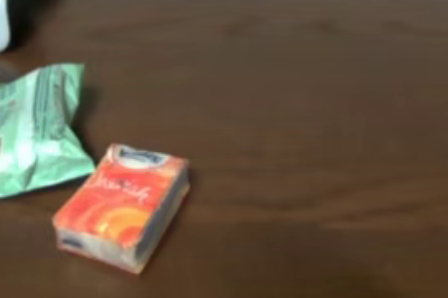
Taking depth into account, what's the distance between the orange-red packet @ (111, 221) and the mint-green packet @ (27, 154)? Round it. -> 3 inches
Grasp planning: width of the orange-red packet @ (111, 221)? Round it. -> 2 inches
The orange-red packet @ (111, 221) is how far from the camera? Round it. -> 11 inches
What's the depth of the mint-green packet @ (27, 154) in this frame? Round it. -> 13 inches
